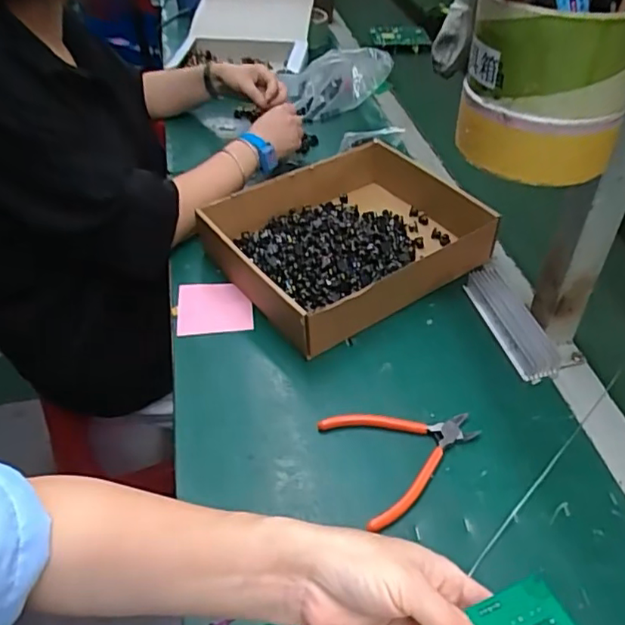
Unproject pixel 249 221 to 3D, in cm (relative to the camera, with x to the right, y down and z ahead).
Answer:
(-8.2, -12.0, 78.0)

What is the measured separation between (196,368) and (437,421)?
0.860 feet

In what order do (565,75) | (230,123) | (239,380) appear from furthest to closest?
(230,123)
(239,380)
(565,75)

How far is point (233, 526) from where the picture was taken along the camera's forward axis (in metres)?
0.311

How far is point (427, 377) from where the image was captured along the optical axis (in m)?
0.607

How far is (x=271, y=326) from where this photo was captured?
680 millimetres

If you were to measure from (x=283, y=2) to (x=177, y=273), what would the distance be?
2.558ft

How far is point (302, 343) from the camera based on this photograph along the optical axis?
0.636 meters

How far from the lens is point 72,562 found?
0.321m

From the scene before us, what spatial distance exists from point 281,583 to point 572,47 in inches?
14.53

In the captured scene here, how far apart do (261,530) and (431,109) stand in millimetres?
1108

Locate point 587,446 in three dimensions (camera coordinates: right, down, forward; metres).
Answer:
(0.257, 0.125, 0.528)

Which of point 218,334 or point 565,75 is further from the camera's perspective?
point 218,334

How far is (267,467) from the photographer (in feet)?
1.802

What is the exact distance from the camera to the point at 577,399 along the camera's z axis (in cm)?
60.0

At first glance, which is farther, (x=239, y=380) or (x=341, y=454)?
(x=239, y=380)

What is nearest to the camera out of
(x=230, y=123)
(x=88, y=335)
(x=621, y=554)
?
(x=621, y=554)

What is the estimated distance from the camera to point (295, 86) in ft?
3.520

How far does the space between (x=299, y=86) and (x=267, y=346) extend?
0.611m

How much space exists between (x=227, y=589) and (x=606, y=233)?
456 millimetres

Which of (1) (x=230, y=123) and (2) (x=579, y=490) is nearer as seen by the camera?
(2) (x=579, y=490)

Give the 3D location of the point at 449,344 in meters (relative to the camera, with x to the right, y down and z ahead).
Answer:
(0.153, 0.036, 0.642)

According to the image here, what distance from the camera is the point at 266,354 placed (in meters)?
0.651
